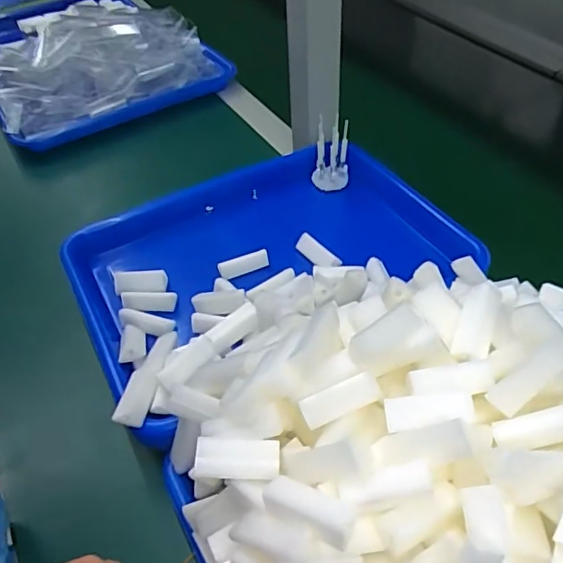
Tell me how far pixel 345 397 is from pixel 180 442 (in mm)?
132

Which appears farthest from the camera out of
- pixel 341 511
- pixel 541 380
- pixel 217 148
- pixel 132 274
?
pixel 217 148

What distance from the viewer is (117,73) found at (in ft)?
2.472

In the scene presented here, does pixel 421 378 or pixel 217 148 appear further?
pixel 217 148

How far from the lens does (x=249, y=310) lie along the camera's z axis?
1.406ft

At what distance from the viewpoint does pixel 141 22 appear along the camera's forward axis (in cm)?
84.3

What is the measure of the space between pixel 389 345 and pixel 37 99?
0.662 m

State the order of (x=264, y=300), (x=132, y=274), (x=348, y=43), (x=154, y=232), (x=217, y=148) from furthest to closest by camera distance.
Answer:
(x=348, y=43) → (x=217, y=148) → (x=154, y=232) → (x=132, y=274) → (x=264, y=300)

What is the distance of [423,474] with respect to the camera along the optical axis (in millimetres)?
256

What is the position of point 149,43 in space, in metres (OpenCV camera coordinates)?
(-0.200, -0.361, 0.821)

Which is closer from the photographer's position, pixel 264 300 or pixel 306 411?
pixel 306 411

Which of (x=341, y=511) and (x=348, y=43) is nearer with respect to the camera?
(x=341, y=511)

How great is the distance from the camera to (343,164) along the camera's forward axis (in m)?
0.584

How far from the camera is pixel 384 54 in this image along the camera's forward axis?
115.7 centimetres

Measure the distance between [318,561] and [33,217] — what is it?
0.691 m

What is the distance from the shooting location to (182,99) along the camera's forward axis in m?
0.805

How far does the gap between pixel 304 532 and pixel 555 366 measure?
0.153m

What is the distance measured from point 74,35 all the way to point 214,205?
0.401m

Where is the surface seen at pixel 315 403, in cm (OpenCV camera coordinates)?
(1.9, 6.8, 29.6)

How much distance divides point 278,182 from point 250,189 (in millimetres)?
33

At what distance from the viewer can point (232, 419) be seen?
0.300 m

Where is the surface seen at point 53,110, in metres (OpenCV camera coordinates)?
(-0.314, -0.235, 0.742)

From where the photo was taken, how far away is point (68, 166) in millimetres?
736
